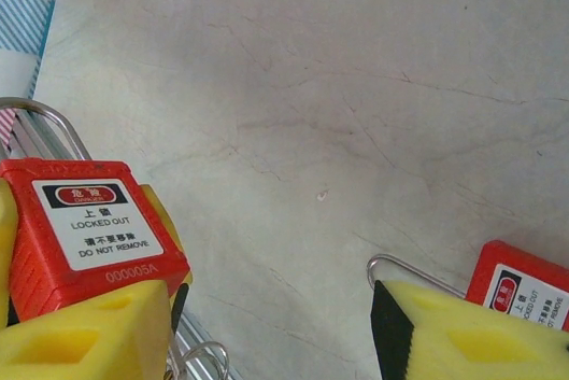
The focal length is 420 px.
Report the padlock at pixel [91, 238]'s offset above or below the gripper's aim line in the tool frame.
up: 5 mm
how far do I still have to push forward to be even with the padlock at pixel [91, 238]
15 mm
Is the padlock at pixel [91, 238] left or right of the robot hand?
left
